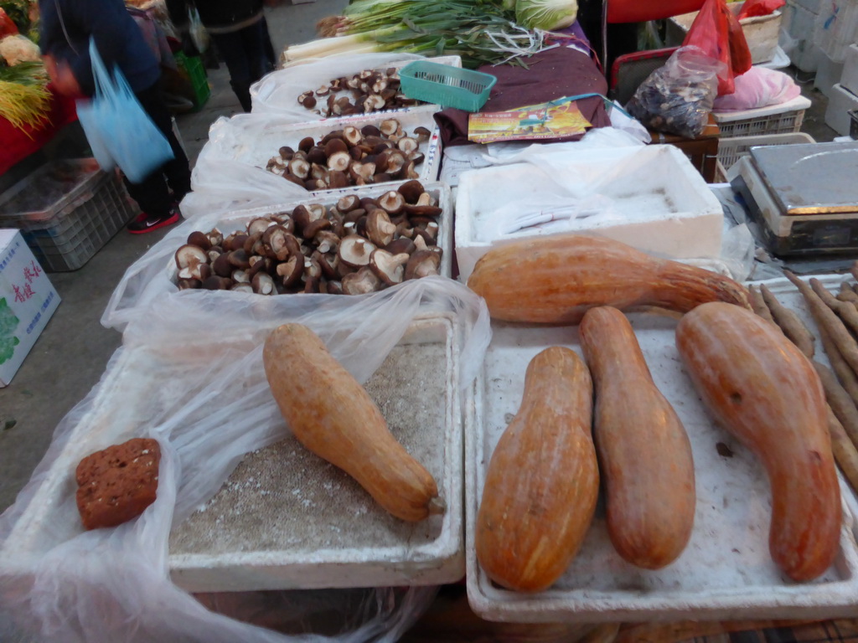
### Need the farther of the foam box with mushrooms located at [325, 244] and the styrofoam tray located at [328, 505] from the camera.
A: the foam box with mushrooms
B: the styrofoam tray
A

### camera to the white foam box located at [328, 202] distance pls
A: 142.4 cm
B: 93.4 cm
A

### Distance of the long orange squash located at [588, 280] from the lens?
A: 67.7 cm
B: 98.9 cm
B

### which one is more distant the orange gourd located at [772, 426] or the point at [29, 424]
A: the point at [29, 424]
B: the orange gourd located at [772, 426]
A

